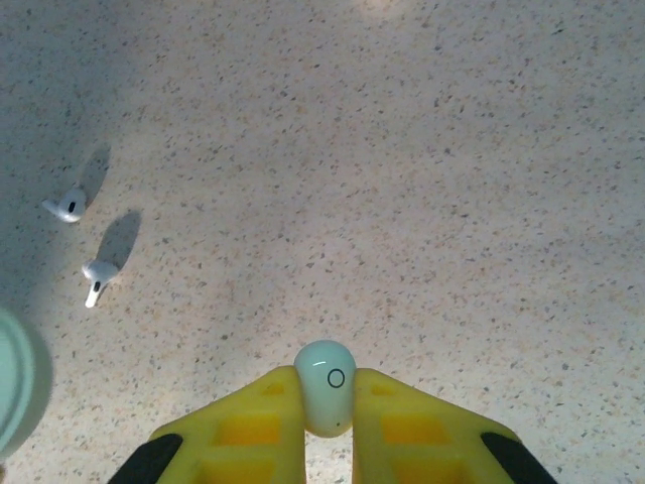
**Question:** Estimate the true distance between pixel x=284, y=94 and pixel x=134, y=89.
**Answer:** approximately 10.6 centimetres

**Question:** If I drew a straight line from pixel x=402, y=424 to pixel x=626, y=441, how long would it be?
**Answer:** approximately 22.7 centimetres

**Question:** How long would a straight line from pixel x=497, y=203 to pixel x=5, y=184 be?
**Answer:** approximately 33.2 centimetres

